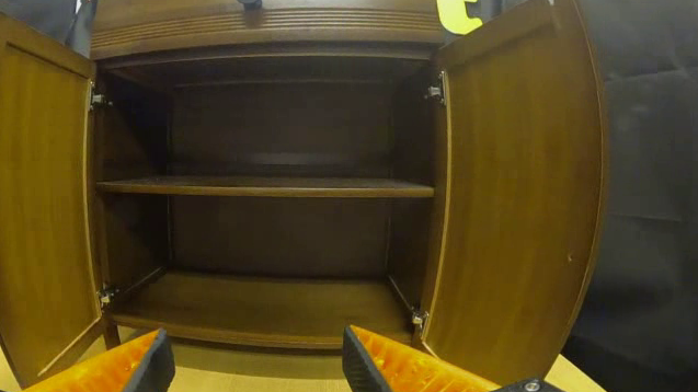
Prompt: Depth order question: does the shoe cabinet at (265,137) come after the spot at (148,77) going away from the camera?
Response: yes

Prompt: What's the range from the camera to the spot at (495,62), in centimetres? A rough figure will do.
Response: The spot at (495,62) sits about 35 cm away.

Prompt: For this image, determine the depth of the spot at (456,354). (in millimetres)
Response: About 420 mm from the camera.

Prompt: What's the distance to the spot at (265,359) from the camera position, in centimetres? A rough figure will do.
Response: The camera is 58 cm from the spot at (265,359).

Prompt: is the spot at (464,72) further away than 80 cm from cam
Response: no

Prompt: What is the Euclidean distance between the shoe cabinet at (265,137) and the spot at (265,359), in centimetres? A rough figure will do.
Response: roughly 55 cm

